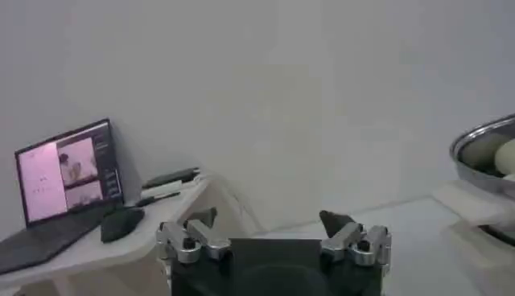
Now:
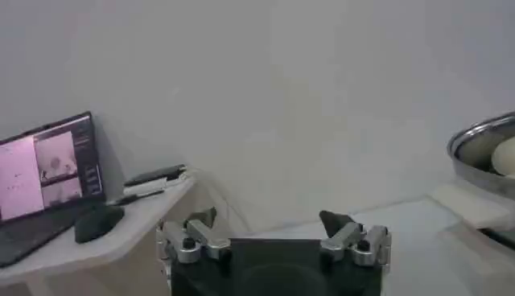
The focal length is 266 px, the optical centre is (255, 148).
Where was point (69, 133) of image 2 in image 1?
[89, 139]
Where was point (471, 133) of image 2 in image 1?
[472, 135]
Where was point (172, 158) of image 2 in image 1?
[187, 161]
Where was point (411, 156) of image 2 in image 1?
[419, 156]
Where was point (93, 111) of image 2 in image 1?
[111, 117]
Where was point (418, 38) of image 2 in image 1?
[423, 40]
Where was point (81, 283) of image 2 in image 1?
[102, 281]
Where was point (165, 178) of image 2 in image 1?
[180, 181]
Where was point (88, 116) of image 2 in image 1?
[107, 122]
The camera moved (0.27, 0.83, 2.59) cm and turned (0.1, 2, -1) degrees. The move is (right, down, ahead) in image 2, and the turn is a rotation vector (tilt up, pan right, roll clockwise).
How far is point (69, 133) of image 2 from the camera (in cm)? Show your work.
Same point in image 1: (89, 139)
Lens distortion: small
Corrected for the turn = (89, 139) rotated by (-0.1, -2, 1) degrees = (76, 136)
Shift in x = 76 - 69 = 7 px, too small to triangulate
Estimated depth ≈ 74.1 cm
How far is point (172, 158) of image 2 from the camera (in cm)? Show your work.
Same point in image 1: (187, 161)
Lens distortion: small
Corrected for the turn = (187, 161) rotated by (-0.1, -2, 1) degrees = (177, 160)
Shift in x = 177 - 172 = 5 px, too small to triangulate
Estimated depth ≈ 73.8 cm
